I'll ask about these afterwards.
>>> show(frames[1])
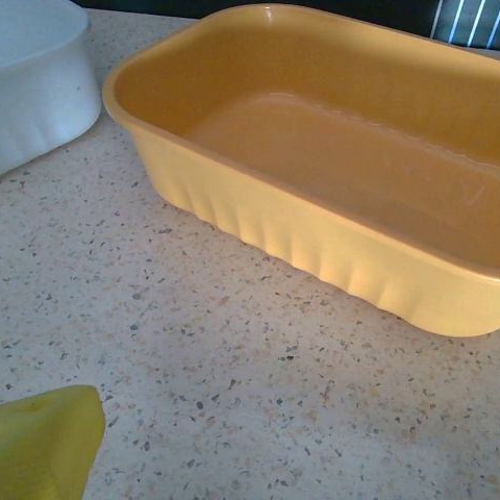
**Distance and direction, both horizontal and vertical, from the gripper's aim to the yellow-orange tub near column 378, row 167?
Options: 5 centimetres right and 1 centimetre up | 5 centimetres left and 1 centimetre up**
5 centimetres right and 1 centimetre up

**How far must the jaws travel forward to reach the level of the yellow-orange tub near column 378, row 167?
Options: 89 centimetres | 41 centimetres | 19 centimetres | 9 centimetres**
19 centimetres

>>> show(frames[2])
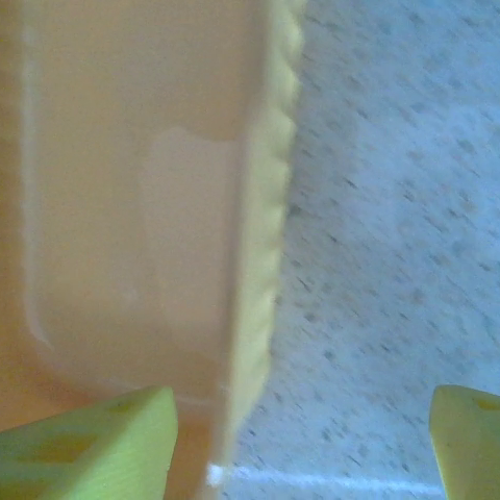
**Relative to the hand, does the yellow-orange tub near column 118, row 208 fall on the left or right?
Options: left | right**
left

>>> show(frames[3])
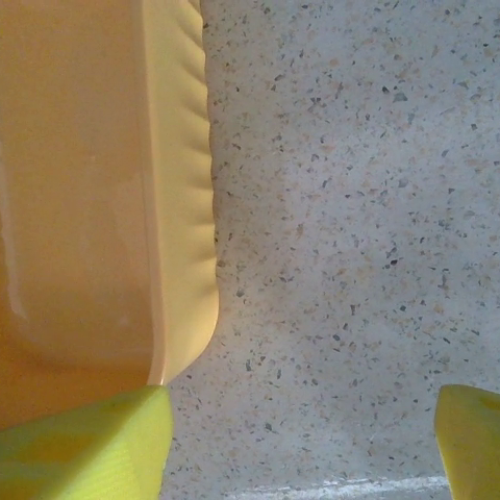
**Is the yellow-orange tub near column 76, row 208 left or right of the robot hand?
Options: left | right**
left

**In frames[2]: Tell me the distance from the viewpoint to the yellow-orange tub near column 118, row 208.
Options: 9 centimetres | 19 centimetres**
19 centimetres

